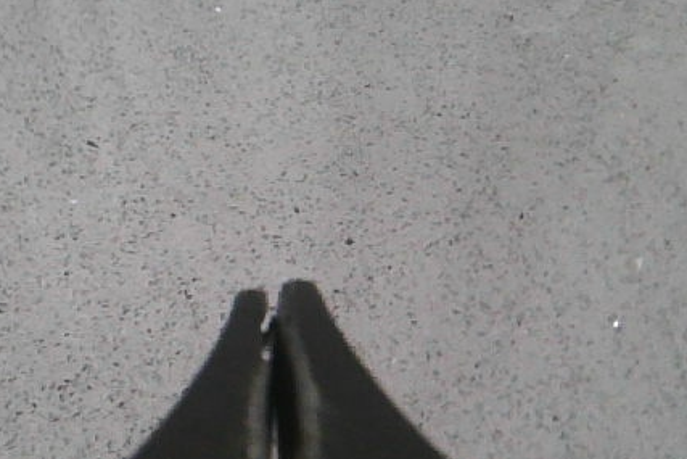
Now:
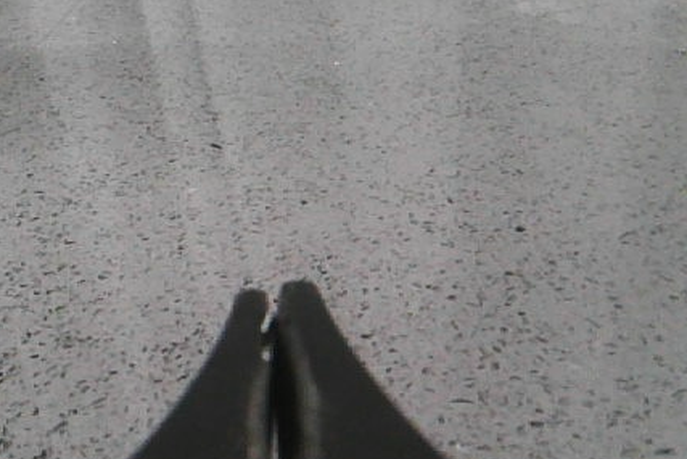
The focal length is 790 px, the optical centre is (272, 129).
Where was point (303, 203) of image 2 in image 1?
[173, 216]
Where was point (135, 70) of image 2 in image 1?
[5, 32]
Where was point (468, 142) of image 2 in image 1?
[316, 138]
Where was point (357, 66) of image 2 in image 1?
[223, 31]
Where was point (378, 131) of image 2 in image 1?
[240, 122]
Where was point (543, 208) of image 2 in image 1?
[369, 218]
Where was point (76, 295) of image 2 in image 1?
out of view
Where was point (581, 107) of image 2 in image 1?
[415, 90]
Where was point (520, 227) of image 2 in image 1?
[349, 242]
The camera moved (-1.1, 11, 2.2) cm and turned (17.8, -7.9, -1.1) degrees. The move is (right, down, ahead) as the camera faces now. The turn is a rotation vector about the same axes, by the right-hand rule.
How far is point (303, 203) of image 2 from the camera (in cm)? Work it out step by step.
Same point in image 1: (173, 216)
Lens distortion: small
Without the rotation = (173, 216) rotated by (-17.8, 7.9, 1.1) degrees = (275, 480)
Disparity in y = 480 - 203 = 277 px
Pixels from centre = 480 - 129 = 351 px
Depth = (focal length * move down - pixels from centre * move ahead) / disparity = (790 * 11 - 351 * 2.2) / 277 = (8690 - 772.2) / 277 = 7917.8 / 277 = 28.6 cm
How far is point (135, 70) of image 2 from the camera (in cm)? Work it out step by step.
Same point in image 1: (5, 32)
Lens distortion: small
Without the rotation = (5, 32) rotated by (-17.8, 7.9, 1.1) degrees = (120, 275)
Disparity in y = 275 - 70 = 205 px
Pixels from centre = 275 - 129 = 146 px
Depth = (focal length * move down - pixels from centre * move ahead) / disparity = (790 * 11 - 146 * 2.2) / 205 = (8690 - 321.2) / 205 = 8368.8 / 205 = 40.8 cm
